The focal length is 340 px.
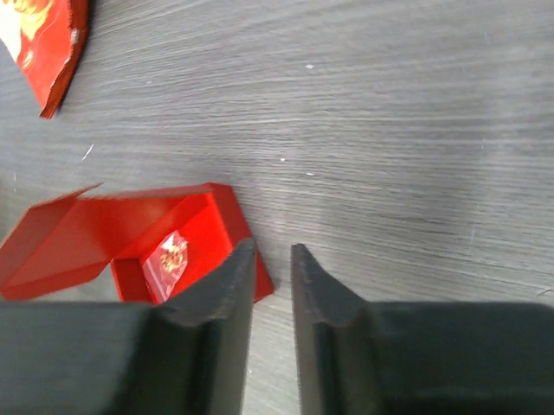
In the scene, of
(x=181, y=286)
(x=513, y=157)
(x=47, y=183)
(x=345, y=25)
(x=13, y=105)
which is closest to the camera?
(x=513, y=157)

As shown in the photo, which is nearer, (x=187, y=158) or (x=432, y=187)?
(x=432, y=187)

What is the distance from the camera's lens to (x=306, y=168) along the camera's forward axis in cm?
20.3

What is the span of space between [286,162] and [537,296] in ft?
0.464

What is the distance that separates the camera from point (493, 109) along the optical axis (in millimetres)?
150

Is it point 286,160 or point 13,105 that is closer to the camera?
point 286,160

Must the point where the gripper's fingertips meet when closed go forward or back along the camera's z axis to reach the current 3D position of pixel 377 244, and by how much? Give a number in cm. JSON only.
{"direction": "forward", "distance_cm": 3.1}

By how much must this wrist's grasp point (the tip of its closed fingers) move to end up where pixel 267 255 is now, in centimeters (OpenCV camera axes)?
(-0.5, 1.3, 7.1)

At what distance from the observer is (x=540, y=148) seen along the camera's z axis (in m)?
0.141

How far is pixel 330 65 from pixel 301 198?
7.9cm

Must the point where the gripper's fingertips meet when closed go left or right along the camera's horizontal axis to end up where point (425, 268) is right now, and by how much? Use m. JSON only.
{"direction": "right", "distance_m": 0.076}

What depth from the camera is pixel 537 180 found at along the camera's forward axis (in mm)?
142

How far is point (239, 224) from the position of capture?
8.69 inches

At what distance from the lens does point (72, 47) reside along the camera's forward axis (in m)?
0.322

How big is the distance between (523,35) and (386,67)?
0.058 meters

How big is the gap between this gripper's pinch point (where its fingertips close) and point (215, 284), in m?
0.059

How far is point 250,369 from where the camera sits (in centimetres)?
23.0

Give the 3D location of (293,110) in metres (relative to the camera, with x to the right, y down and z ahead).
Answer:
(0.009, -0.059, 0.207)

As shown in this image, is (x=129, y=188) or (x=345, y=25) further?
(x=129, y=188)

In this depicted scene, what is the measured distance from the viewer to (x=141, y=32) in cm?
28.8

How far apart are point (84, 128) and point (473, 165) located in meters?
0.350

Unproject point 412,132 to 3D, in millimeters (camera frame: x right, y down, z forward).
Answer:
(67, -37, 169)

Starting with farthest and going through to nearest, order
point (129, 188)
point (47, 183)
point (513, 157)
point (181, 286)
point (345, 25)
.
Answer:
point (47, 183)
point (129, 188)
point (181, 286)
point (345, 25)
point (513, 157)

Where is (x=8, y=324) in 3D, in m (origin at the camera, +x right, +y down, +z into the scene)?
(-0.027, 0.012, 0.033)

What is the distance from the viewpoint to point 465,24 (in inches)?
6.12

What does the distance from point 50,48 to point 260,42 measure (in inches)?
10.19
